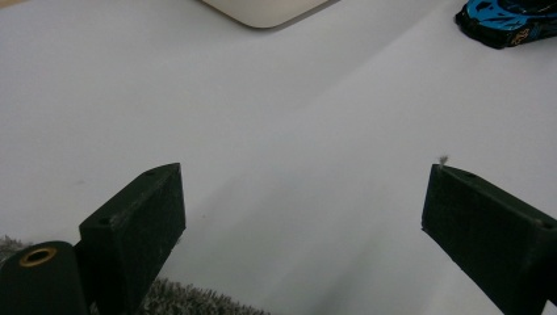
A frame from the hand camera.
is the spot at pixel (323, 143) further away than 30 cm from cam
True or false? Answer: false
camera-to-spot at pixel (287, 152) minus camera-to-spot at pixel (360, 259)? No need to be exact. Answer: ~4 cm
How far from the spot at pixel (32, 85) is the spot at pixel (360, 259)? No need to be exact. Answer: ~27 cm
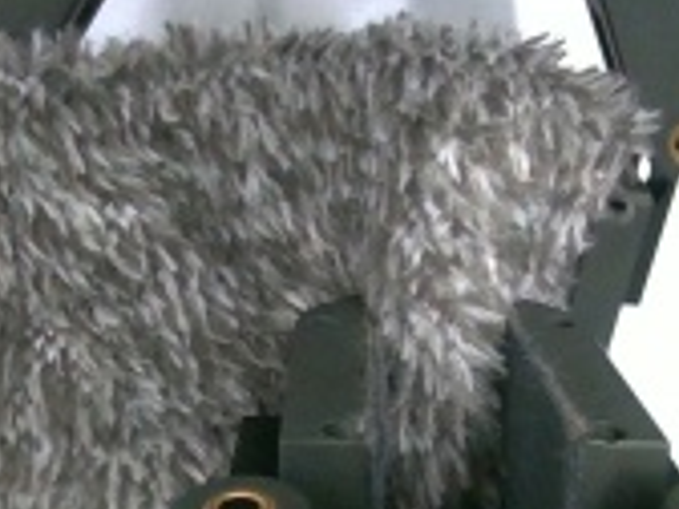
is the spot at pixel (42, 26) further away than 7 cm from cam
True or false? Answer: true
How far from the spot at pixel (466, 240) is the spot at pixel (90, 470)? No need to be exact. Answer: ~5 cm
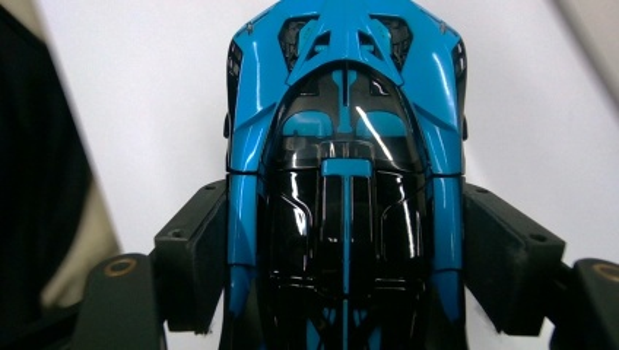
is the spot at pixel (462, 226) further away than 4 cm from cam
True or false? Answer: true
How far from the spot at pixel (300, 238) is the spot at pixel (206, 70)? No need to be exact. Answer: ~13 cm
